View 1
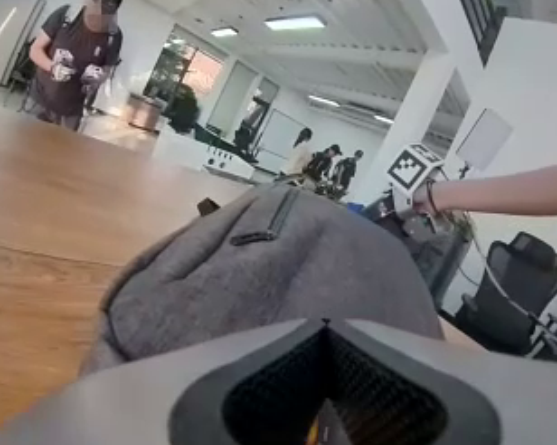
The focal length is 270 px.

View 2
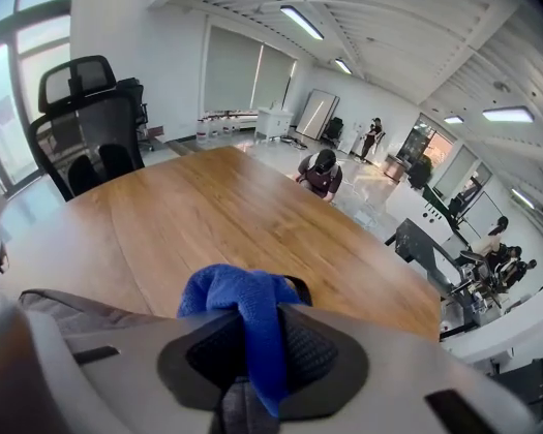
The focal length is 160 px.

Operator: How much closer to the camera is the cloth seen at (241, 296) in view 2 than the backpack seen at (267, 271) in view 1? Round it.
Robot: 0.1m
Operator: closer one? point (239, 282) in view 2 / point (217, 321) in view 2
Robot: point (217, 321) in view 2
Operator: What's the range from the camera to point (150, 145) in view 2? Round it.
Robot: 2.2m
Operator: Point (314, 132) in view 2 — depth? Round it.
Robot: 5.1m
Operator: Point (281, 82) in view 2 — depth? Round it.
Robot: 4.1m
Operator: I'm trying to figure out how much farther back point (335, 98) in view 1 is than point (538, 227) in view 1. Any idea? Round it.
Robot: 2.8m
